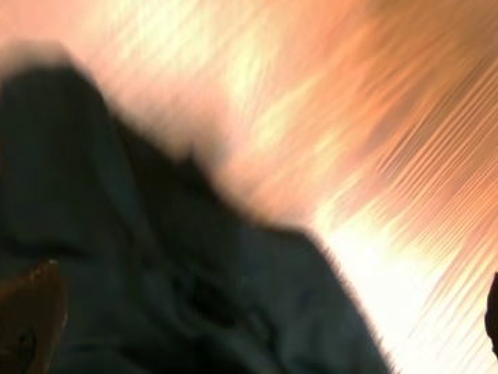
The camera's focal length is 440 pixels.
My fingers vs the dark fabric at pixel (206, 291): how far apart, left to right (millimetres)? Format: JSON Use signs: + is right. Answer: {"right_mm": -45}
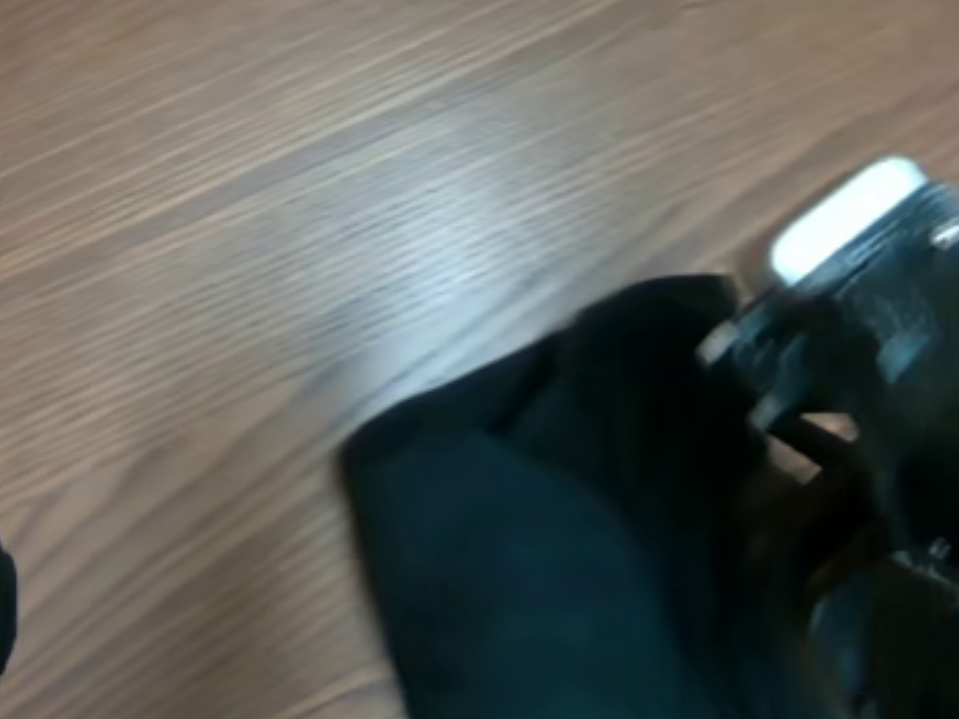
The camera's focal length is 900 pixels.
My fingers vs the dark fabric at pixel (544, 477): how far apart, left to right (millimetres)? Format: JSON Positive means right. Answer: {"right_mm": 38}
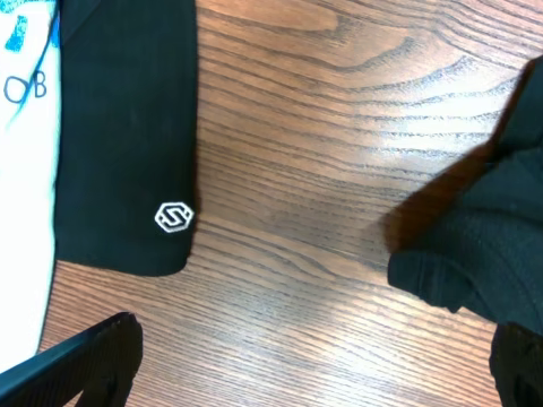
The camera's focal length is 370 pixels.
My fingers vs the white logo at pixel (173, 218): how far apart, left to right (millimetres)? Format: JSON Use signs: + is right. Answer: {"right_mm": -79}
